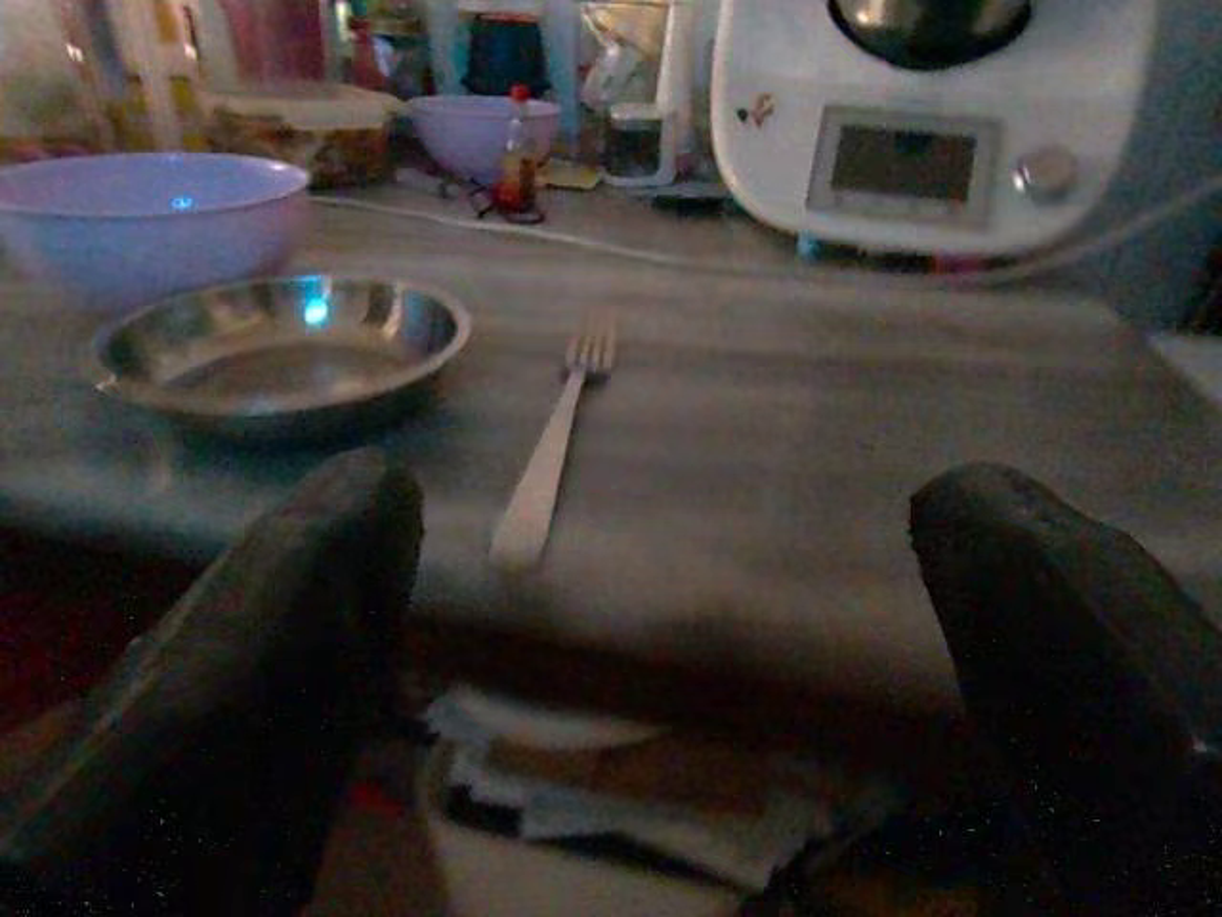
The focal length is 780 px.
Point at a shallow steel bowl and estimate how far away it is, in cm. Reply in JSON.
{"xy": [283, 344], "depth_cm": 32.7}
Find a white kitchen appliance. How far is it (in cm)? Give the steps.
Pixel: (936, 115)
Edges: (713, 131), (1133, 131)
Span in the image = 1133 - 713 = 420 px
Actual span ~ 26.5 cm
Depth = focal length * actual span / span in the image = 780 * 26.5 / 420 = 49.2 cm
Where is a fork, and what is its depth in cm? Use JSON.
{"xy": [550, 449], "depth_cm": 28.0}
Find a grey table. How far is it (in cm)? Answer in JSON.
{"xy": [802, 440], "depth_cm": 30.6}
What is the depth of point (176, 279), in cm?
32.3
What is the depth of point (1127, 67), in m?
0.493
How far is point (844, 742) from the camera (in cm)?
21.5
